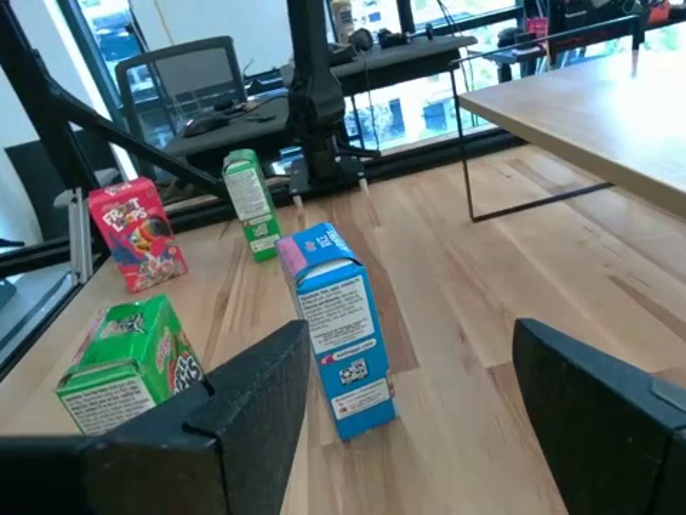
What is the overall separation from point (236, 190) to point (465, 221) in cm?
27.4

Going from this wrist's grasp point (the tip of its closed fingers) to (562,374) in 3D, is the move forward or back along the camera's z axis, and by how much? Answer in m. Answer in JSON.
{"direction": "back", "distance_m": 0.029}

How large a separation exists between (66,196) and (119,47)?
326.6cm

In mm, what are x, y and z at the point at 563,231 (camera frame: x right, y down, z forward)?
(234, -28, 473)

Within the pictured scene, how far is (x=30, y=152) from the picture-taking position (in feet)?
10.99

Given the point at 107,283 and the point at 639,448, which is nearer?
the point at 639,448

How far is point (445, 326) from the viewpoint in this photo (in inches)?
15.20

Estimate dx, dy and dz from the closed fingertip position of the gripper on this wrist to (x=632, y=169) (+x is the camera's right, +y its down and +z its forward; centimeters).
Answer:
(12.5, -6.2, 11.0)

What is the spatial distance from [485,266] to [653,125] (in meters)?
0.21

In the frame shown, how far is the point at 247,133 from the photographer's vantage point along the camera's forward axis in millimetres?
1098

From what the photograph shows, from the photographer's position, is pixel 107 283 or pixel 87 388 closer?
pixel 87 388

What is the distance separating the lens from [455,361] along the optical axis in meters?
0.35

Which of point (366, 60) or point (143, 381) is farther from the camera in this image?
point (366, 60)

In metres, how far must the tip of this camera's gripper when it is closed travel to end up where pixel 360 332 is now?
0.17

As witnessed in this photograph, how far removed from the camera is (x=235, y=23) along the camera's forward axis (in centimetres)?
308.6

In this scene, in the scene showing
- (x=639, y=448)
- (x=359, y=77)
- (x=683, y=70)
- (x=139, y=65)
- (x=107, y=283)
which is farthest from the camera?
(x=139, y=65)

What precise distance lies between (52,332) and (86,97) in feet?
11.68

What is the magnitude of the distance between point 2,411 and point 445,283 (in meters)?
0.43

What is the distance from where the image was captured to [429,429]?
29.7cm

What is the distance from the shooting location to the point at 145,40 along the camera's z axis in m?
3.10

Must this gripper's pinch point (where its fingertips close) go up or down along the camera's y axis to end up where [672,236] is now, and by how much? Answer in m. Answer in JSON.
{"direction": "up", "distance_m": 0.038}

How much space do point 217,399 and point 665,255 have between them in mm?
445

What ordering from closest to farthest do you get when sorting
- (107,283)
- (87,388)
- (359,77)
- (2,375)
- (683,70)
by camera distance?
(87,388), (683,70), (2,375), (107,283), (359,77)

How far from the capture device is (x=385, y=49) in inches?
50.12

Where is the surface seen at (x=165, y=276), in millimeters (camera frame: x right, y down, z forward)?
(-228, 25, 611)

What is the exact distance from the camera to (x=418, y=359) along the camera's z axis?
35.9 centimetres

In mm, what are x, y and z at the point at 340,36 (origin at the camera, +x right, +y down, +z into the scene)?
(-4, -717, 1499)
